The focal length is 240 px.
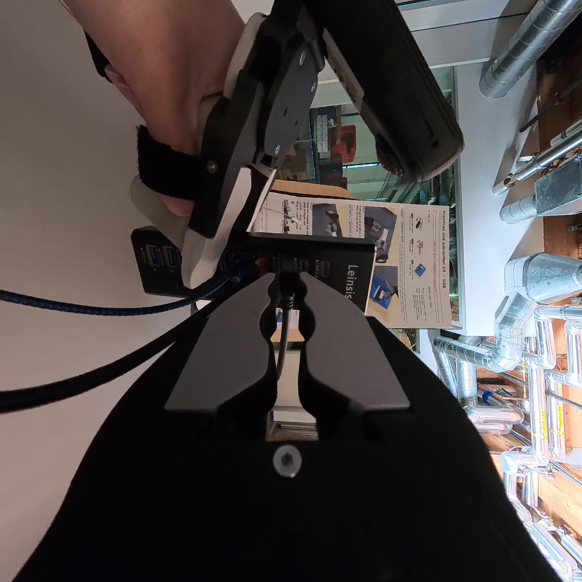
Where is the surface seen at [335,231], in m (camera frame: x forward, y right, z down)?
(0.534, 0.097, -0.131)

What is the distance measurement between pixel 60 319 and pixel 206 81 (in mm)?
279

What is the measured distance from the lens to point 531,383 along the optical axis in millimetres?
2266

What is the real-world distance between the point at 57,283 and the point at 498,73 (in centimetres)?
376.1

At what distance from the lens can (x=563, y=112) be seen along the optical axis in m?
2.484

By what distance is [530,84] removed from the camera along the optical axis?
2.538 metres

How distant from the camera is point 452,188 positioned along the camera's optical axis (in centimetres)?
331.2

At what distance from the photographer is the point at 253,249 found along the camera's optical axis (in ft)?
0.520

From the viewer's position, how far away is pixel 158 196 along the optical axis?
0.138 m

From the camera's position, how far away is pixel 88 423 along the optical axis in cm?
28.5

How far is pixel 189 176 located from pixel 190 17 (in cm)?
6.0

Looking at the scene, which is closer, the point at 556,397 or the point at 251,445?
the point at 251,445

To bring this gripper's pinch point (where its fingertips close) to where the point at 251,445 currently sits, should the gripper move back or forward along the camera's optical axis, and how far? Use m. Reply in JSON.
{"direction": "back", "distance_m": 0.092}

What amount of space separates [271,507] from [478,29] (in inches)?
163.77

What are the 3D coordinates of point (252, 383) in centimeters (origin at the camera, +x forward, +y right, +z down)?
(7.0, -1.1, 2.6)

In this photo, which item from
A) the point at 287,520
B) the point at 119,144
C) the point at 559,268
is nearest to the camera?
the point at 287,520

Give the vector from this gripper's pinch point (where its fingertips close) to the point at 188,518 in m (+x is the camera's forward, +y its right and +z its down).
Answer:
(-0.102, -0.017, 0.047)

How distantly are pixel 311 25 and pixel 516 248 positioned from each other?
132.27 inches

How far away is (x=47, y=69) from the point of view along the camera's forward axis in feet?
0.802

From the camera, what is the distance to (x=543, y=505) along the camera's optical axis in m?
2.300

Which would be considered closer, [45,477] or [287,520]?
[287,520]

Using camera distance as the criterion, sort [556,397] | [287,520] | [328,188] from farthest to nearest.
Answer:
[556,397], [328,188], [287,520]

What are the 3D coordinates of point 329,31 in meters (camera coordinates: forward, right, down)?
(0.101, 0.016, -0.107)

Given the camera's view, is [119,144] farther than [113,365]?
Yes

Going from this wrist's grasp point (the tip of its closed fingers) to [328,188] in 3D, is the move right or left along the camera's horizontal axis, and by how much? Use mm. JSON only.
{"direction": "right", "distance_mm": 83}

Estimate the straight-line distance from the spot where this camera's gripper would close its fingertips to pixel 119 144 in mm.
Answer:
352

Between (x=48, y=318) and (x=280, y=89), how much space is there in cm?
30.0
